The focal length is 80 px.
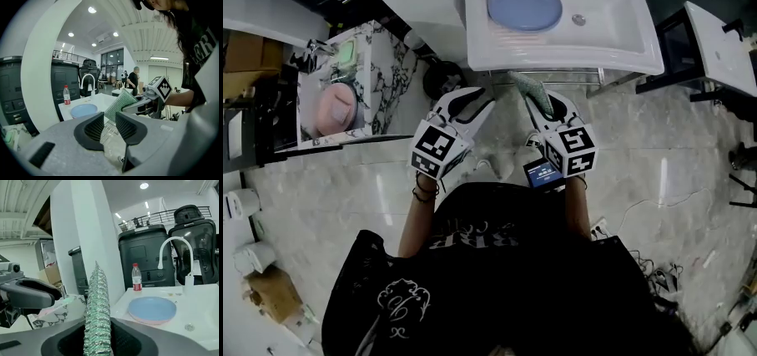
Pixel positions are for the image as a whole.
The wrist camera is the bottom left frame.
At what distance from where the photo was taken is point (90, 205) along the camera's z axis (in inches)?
21.05

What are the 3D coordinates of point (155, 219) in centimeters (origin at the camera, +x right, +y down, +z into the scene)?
(311.5, -329.9, 502.2)

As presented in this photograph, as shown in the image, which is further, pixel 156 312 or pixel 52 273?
pixel 52 273

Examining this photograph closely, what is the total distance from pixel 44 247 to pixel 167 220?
6.635m

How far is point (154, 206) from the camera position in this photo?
4957mm

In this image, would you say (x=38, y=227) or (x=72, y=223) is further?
(x=38, y=227)

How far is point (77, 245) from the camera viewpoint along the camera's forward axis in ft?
4.719

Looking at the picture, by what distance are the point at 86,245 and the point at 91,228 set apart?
12.6 cm

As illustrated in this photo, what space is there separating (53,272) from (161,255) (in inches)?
56.50

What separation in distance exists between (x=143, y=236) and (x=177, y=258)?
629mm

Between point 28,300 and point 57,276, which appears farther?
point 57,276

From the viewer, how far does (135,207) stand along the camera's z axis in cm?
530.7

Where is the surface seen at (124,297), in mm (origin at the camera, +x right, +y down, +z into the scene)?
(107, 205, 568)

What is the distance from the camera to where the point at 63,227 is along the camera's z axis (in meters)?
1.280

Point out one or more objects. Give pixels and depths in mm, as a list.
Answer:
- green scrubber (97, 312): 63 mm

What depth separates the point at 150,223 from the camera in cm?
517.8

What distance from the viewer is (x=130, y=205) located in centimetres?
508.5

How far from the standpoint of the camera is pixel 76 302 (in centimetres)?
62.4
